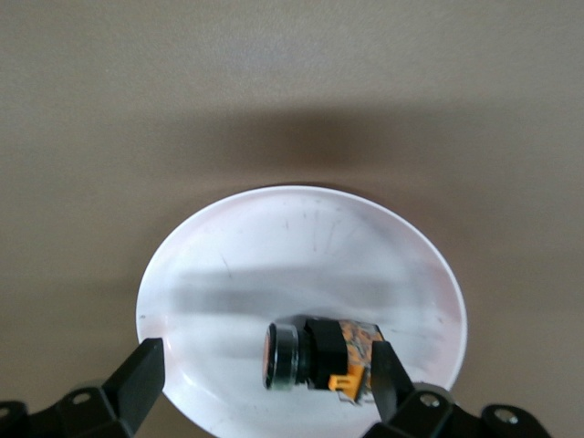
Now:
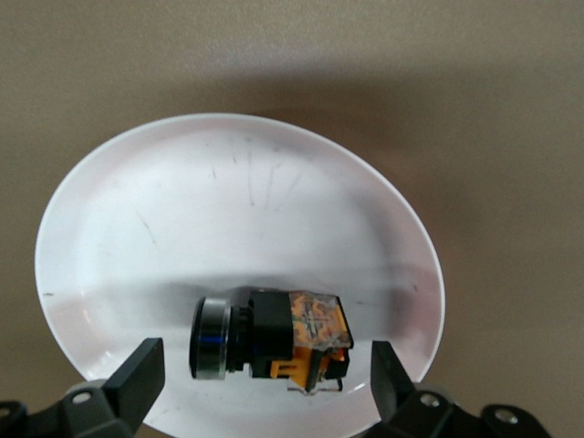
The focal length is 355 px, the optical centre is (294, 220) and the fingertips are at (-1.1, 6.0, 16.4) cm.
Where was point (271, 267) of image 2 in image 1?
[325, 299]
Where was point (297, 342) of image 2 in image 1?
[351, 361]
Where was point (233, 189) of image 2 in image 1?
[300, 237]
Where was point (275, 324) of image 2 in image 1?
[333, 346]
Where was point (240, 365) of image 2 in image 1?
[304, 379]
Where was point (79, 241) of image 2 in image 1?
[171, 274]
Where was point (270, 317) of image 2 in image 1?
[328, 341]
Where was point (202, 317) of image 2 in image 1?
[277, 339]
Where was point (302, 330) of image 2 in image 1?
[354, 352]
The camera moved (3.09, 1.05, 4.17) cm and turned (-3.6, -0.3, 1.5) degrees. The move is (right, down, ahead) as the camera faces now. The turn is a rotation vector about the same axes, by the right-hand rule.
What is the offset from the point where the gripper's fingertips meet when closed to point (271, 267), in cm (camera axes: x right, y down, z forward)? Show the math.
Same point in image 1: (325, 299)
Lens distortion: small
Without the rotation = (325, 299) rotated by (3.6, 0.3, -1.5) degrees = (328, 275)
Shift in x = 328 − 271 = 57 px
Pixels from centre = 328 − 294 = 34 px
Depth = (focal length × move right − pixels from centre × move ahead) / shift = (355 × 3.09 − 34 × 4.17) / 57 = (1096.95 − 141.78) / 57 = 955.17 / 57 = 16.8 cm
Right of the camera = (x − centre x) × depth / focal length = (271 − 294) × 16.8 / 355 = -1.1 cm
Down from the camera = (y − centre y) × depth / focal length = (267 − 220) × 16.8 / 355 = 2.2 cm
Offset = (right, down, depth) − fingertips = (-1.1, 2.2, 16.8) − (-1.1, 6.0, 16.4) = (0.0, -3.8, 0.4) cm
Between the fingers? no
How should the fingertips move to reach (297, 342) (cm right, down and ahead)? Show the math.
Same point in image 1: (351, 361)
Lens distortion: small
Without the rotation = (351, 361) rotated by (3.6, 0.3, -1.5) degrees = (355, 334)
Shift in x = 355 − 297 = 58 px
Pixels from centre = 355 − 294 = 61 px
Depth = (focal length × move right − pixels from centre × move ahead) / shift = (355 × 3.09 − 61 × 4.17) / 58 = (1096.95 − 254.37) / 58 = 842.58 / 58 = 14.5 cm
Right of the camera = (x − centre x) × depth / focal length = (297 − 294) × 14.5 / 355 = 0.1 cm
Down from the camera = (y − centre y) × depth / focal length = (342 − 220) × 14.5 / 355 = 5.0 cm
Offset = (right, down, depth) − fingertips = (0.1, 5.0, 14.5) − (-1.1, 6.0, 16.4) = (1.2, -1.0, -1.9) cm
Between the fingers? maybe
